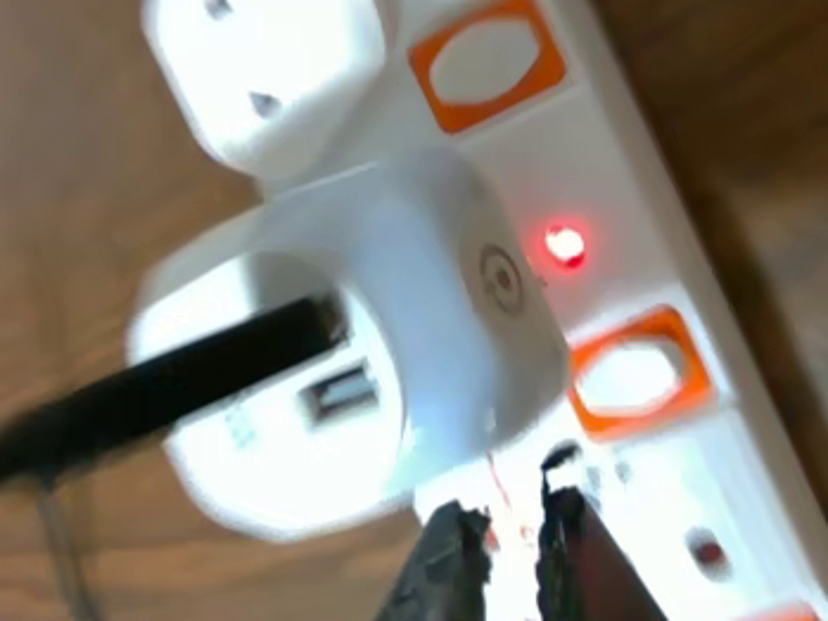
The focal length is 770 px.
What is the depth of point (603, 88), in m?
0.12
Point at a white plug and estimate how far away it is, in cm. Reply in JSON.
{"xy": [387, 238], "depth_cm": 9.7}
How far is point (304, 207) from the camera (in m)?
0.10
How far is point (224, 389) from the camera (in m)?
0.09
